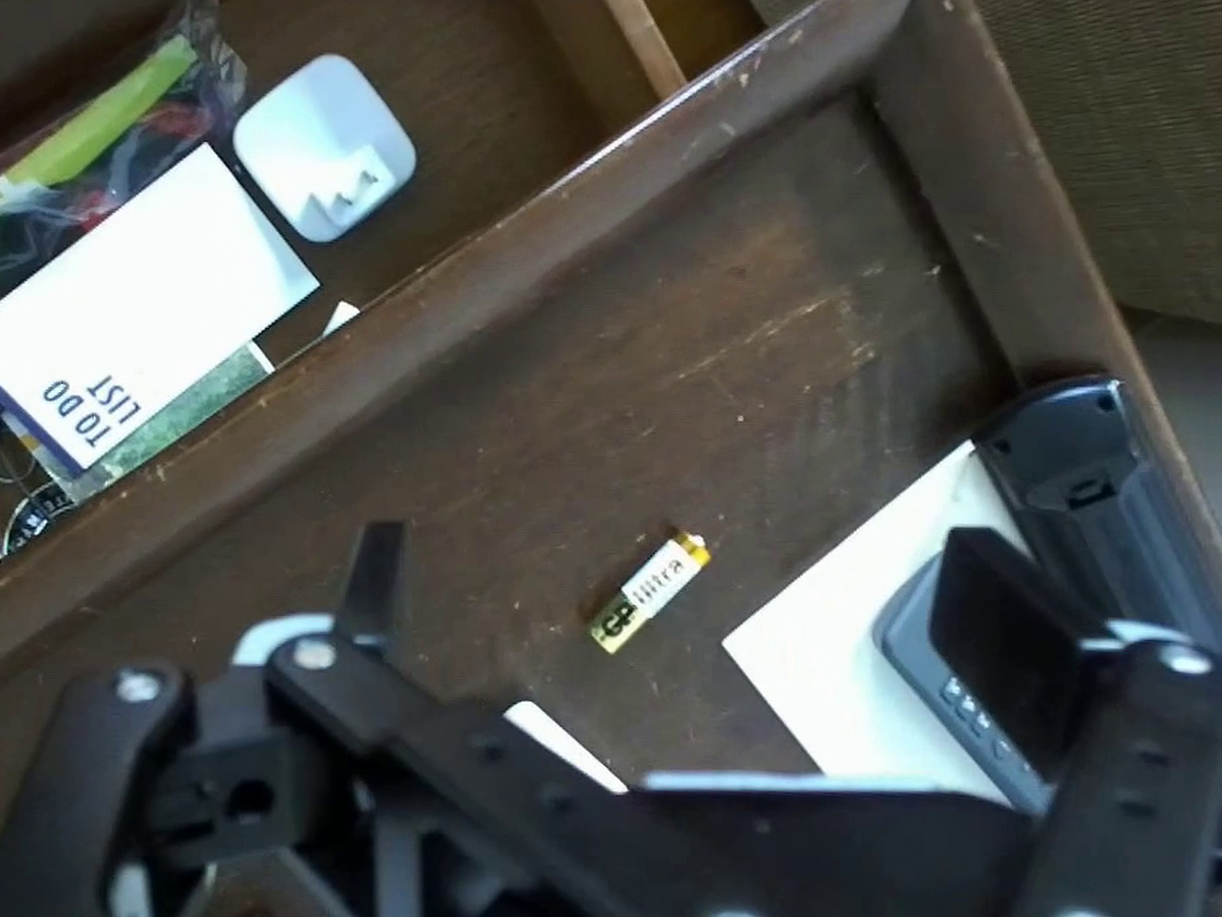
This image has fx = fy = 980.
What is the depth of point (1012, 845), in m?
0.087
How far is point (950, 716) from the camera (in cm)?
34.4
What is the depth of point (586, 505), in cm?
34.5
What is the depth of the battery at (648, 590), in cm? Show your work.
True size: about 5.2 cm
Opposite edges: (597, 642), (701, 538)
Size in pixels = sqrt((701 - 597)^2 + (642 - 538)^2) = 147 px
Depth = focal length * true size / size in pixels = 980 * 5.2 / 147 = 34.7 cm
